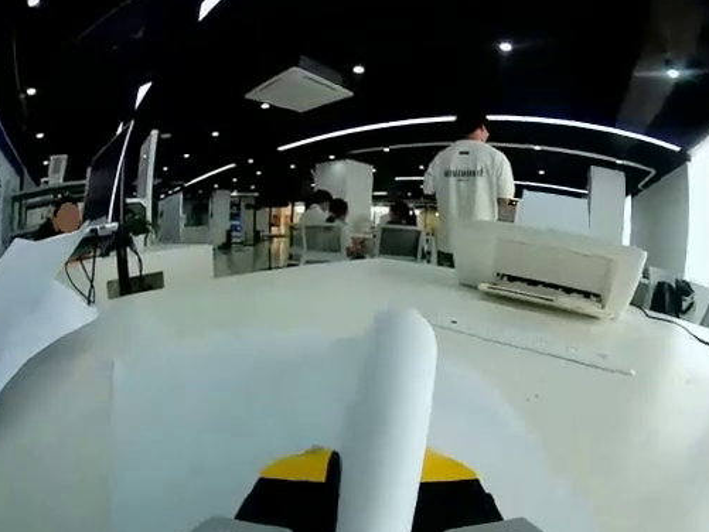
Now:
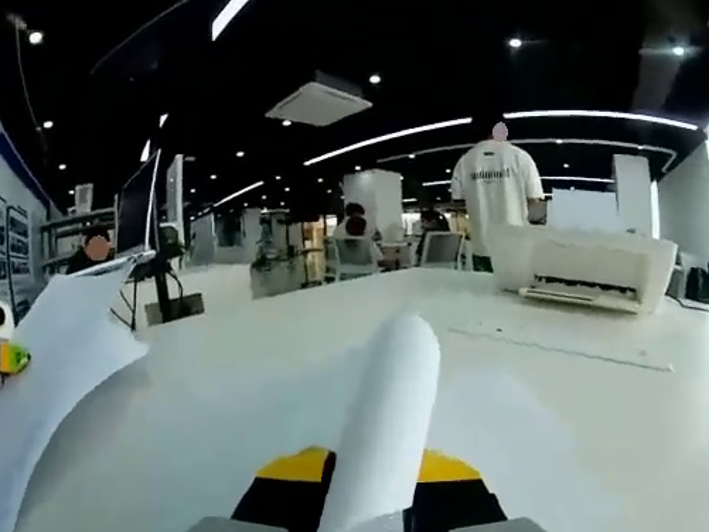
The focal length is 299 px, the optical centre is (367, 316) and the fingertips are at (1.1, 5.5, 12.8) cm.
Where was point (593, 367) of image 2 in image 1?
[558, 367]
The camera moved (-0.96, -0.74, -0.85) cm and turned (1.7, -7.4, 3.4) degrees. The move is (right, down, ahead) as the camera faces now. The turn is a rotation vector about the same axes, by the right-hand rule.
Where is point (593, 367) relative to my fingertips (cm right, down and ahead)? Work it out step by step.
Same point in image 1: (558, 367)
Lens distortion: too large to triangulate
Depth by eye: about 23.7 cm
Right of the camera: about 23.0 cm
Down from the camera: about 5.1 cm
Offset = (right, down, depth) - fingertips = (23.0, 5.1, 23.7) - (1.1, 5.5, 12.8) = (21.9, -0.4, 10.9) cm
Between the fingers? no
